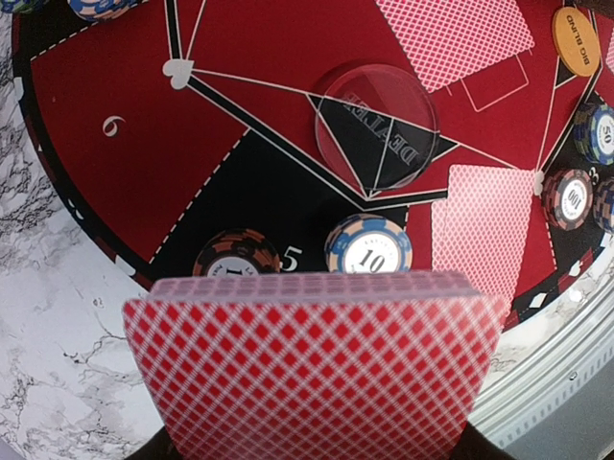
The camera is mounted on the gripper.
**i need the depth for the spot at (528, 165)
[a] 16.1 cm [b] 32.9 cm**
[a] 16.1 cm

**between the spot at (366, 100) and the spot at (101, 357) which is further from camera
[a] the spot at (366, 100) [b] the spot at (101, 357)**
[b] the spot at (101, 357)

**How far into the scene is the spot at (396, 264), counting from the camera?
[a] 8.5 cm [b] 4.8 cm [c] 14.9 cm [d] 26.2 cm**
[c] 14.9 cm

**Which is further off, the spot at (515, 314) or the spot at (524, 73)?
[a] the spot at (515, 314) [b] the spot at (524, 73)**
[a] the spot at (515, 314)

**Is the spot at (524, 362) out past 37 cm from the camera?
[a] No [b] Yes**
[a] No

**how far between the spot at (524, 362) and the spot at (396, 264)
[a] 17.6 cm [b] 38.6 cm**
[a] 17.6 cm

